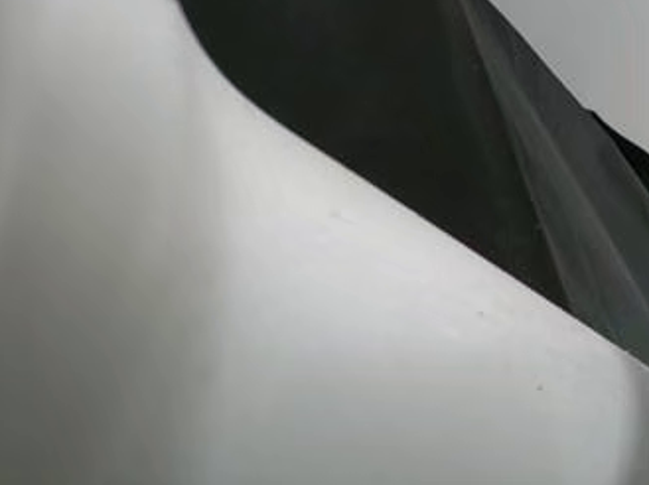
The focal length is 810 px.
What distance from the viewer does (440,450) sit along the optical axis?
65mm

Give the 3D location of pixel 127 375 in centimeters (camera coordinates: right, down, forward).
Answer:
(-1.5, 1.1, 6.6)

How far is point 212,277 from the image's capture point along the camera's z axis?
70 mm

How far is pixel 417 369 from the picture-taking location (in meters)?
0.065

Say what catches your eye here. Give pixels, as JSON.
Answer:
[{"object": "leg", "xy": [221, 428]}]

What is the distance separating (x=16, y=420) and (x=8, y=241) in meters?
0.013

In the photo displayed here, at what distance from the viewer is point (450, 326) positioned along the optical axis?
69 millimetres

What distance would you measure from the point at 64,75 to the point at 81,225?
1.1 cm

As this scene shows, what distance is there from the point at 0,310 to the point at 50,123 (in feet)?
0.045

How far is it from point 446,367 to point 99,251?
0.029 metres

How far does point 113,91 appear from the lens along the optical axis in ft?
0.211

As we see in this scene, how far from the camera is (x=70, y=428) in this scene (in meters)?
0.064

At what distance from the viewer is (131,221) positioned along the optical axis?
65 millimetres

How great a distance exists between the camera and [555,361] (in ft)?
0.253

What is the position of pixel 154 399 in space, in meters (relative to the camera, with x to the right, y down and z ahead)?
(-0.014, 0.013, 0.067)
